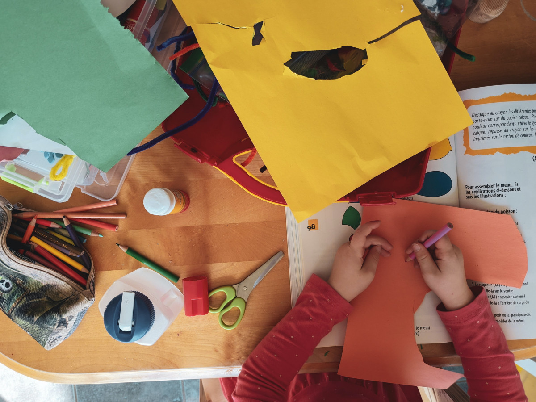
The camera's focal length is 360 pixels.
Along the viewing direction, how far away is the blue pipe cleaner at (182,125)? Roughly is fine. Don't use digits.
four hundred twenty-five millimetres
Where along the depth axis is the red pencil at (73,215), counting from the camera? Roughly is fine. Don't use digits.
five hundred thirty-four millimetres
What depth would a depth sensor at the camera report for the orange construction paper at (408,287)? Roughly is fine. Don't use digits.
five hundred twenty millimetres
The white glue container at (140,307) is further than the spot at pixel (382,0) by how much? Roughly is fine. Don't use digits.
one hundred twenty-one millimetres
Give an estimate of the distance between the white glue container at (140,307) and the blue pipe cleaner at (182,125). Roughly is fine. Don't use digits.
two hundred forty-five millimetres
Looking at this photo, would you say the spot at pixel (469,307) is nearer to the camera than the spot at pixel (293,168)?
no
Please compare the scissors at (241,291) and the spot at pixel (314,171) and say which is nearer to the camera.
the spot at pixel (314,171)
